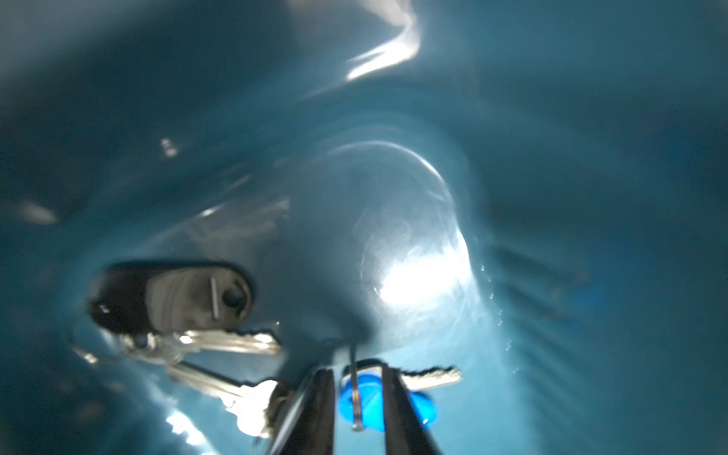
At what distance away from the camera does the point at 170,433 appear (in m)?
0.098

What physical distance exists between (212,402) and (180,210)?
0.071 meters

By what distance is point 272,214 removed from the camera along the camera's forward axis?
0.082 metres

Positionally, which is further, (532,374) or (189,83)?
(532,374)

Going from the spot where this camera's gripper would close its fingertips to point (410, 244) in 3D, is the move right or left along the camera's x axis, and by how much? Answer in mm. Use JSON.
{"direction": "right", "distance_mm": 18}

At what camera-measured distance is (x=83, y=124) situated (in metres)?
0.069

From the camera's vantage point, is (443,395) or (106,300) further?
(443,395)

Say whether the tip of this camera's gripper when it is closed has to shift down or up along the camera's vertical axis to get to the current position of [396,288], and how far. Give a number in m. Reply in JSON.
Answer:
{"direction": "up", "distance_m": 0.032}

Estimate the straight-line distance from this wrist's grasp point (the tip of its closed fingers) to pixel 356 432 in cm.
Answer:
3.4

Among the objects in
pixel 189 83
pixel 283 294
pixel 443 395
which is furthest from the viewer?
pixel 443 395

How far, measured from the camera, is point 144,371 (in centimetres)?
9.1

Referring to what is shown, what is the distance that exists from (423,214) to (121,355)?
0.368ft

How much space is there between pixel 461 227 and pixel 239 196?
74 mm

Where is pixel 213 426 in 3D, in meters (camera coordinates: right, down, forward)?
(-0.059, 0.072, 0.103)

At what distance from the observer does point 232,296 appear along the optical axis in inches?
3.42

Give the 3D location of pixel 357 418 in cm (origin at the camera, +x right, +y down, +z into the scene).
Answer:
(-0.1, 6.4, 9.6)

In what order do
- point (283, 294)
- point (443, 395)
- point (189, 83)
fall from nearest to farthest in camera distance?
point (189, 83)
point (283, 294)
point (443, 395)

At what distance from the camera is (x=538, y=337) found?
89 mm

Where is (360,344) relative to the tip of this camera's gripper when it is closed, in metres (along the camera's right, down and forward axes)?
(0.000, -0.011, 0.006)

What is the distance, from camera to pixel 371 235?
3.46 inches

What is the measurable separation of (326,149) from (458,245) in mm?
55

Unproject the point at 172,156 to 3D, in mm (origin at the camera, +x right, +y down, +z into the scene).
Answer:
(-55, -22, 75)

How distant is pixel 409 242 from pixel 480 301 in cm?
3.9

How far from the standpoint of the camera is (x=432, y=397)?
0.114 meters

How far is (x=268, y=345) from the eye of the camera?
0.095 m

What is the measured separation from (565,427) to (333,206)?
119mm

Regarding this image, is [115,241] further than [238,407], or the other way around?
[238,407]
